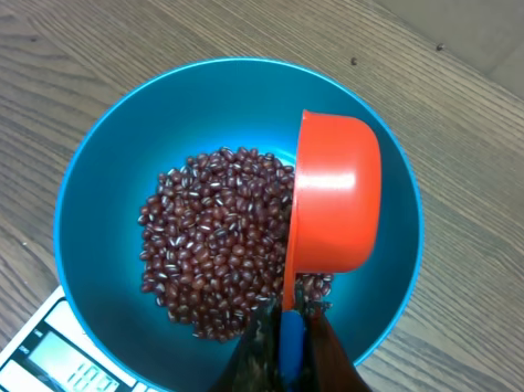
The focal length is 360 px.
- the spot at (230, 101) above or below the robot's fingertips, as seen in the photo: Above.
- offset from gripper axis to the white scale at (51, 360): Left: 143 millimeters, down: 102 millimeters.
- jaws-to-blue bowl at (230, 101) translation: Left: 42 millimeters, up: 32 millimeters, forward: 145 millimeters.
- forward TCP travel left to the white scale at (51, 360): 72 millimeters.
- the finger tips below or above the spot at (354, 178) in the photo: Below.
